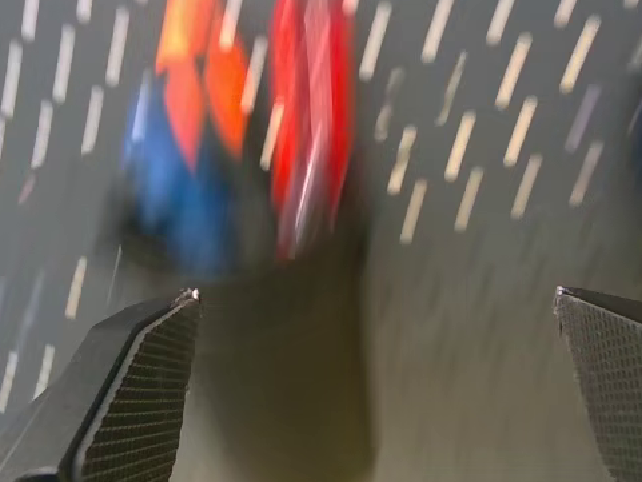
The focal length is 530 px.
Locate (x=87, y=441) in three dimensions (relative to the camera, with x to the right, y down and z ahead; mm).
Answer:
(-27, 23, 61)

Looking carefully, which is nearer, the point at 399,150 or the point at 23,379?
the point at 399,150

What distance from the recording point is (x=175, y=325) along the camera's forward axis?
89 mm

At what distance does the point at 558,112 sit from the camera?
0.620 feet

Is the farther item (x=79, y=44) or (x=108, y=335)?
(x=79, y=44)

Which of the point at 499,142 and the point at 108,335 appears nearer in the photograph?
the point at 108,335

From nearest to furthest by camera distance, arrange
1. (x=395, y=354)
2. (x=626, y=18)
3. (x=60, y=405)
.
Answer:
(x=60, y=405) < (x=626, y=18) < (x=395, y=354)

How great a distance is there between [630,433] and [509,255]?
0.496ft

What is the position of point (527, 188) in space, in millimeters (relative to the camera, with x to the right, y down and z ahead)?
(82, -21, 206)

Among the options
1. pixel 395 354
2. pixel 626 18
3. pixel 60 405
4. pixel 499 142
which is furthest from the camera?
pixel 395 354

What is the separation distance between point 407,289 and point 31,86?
171 mm

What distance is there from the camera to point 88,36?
18.9cm

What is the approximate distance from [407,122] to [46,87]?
13.5cm

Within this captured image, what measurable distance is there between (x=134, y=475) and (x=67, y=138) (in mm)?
169

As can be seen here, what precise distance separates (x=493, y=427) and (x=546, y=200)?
133mm

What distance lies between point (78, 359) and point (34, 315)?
20.0cm

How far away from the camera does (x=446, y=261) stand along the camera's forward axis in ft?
0.750

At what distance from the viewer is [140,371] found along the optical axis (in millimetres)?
73

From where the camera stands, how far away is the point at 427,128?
0.198 meters

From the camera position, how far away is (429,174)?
0.208 m

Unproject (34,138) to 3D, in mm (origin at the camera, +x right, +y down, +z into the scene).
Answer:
(-111, -40, 207)

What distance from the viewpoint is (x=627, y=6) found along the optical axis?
6.65 inches

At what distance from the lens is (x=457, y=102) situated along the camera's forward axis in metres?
0.192
